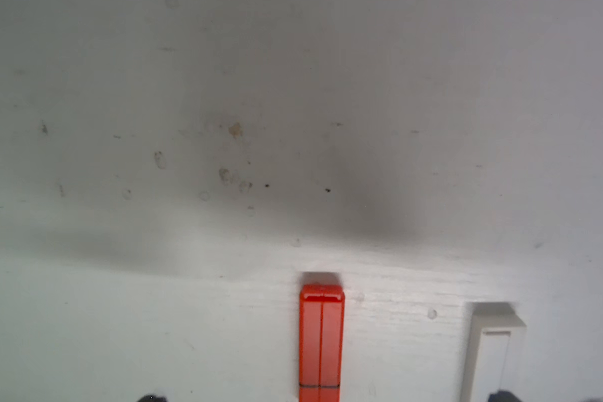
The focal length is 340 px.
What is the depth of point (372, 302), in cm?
13.0
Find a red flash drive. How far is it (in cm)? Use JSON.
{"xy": [323, 298], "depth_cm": 12.4}
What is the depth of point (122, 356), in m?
0.14
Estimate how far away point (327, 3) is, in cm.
9.8
